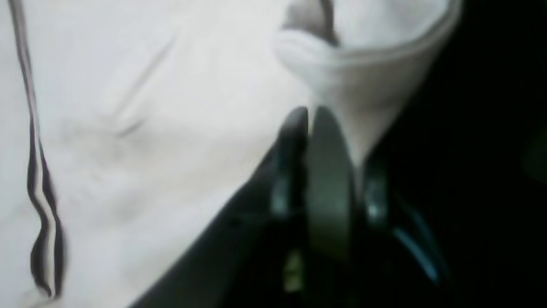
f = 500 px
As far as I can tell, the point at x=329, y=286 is 4 inches from the camera.
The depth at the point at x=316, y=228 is 4 inches.
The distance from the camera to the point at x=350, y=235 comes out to 4 inches.
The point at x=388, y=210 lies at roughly 3 inches from the camera.
